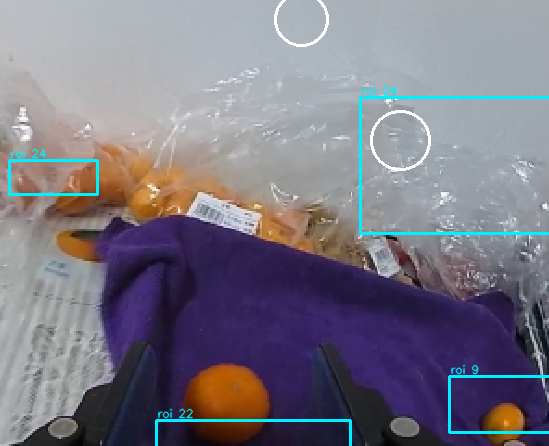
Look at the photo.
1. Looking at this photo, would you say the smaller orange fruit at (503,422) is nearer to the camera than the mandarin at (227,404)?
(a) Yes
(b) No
(b)
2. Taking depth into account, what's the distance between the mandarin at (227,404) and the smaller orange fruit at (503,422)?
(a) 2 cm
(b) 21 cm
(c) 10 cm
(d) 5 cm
(b)
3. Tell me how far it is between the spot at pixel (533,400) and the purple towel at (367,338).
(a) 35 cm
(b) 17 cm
(b)
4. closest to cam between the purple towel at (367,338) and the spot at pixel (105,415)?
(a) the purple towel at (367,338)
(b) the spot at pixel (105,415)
(b)
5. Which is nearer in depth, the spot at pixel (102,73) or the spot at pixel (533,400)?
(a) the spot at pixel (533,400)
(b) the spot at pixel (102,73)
(a)
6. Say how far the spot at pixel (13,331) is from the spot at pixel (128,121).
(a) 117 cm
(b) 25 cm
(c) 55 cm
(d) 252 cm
(b)
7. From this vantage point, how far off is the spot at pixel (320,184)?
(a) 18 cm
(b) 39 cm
(b)
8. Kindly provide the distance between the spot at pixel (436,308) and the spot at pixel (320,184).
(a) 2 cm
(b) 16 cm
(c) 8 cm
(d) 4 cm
(b)
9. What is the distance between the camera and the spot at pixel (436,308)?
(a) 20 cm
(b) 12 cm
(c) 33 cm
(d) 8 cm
(c)
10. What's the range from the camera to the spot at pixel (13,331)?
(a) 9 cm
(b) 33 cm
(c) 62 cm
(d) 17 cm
(d)
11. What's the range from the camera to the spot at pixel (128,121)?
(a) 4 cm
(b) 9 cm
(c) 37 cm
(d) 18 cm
(c)
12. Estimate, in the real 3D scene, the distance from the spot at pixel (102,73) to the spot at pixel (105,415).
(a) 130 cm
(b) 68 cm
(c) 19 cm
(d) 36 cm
(d)
